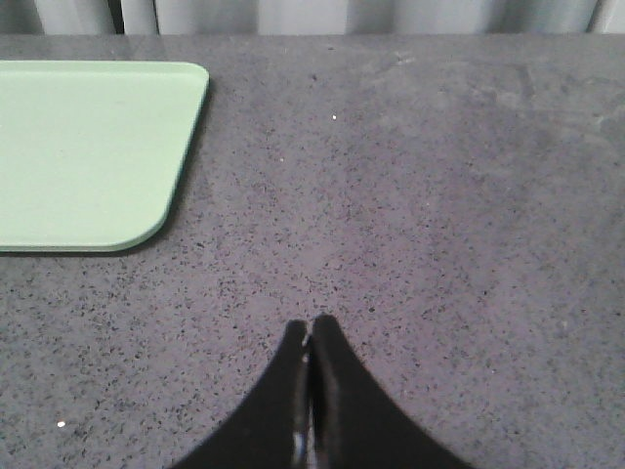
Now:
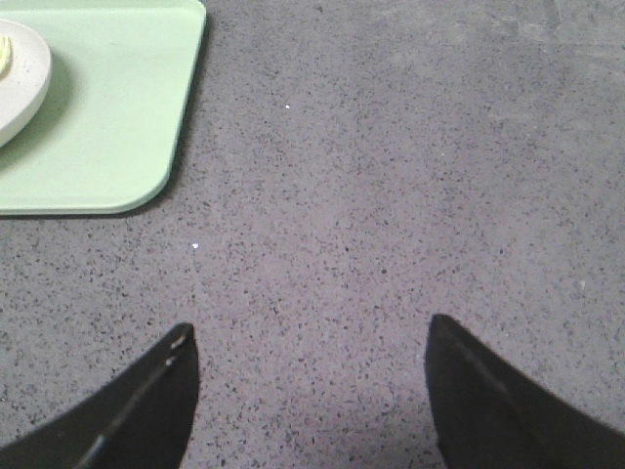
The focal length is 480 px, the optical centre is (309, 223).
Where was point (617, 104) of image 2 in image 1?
[590, 162]
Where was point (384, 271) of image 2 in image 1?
[371, 309]
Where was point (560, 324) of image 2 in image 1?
[544, 362]
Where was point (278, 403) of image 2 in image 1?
hidden
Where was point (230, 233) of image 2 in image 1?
[222, 271]
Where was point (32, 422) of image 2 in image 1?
[11, 452]
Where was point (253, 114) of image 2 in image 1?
[249, 165]
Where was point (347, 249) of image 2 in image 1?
[336, 288]
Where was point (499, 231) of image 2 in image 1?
[483, 273]
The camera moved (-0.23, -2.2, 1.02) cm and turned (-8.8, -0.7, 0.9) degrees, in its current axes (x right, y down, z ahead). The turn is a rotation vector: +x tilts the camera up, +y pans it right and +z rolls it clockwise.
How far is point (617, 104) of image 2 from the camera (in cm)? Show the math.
Match in image 1: (590, 162)
Lens distortion: small
Corrected for the turn = (590, 162) rotated by (8.8, 0.7, -0.9) degrees = (606, 80)
Parallax in y = 80 - 104 = -24 px
Pixels from centre = 80 - 223 = -143 px
Depth = (focal length × move down - pixels from centre × move ahead) / parallax = (480 × (-2.2) - (-143) × 1.02) / (-24) = (-1056 - (-145.86)) / (-24) = -910.14 / (-24) = 37.9 cm
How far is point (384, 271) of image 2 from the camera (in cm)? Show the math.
Match in image 1: (371, 309)
Lens distortion: small
Corrected for the turn = (371, 309) rotated by (8.8, 0.7, -0.9) degrees = (377, 233)
Parallax in y = 233 - 271 = -38 px
Pixels from centre = 233 - 223 = 10 px
Depth = (focal length × move down - pixels from centre × move ahead) / parallax = (480 × (-2.2) - 10 × 1.02) / (-38) = (-1056 - 10.2) / (-38) = -1066.2 / (-38) = 28.1 cm
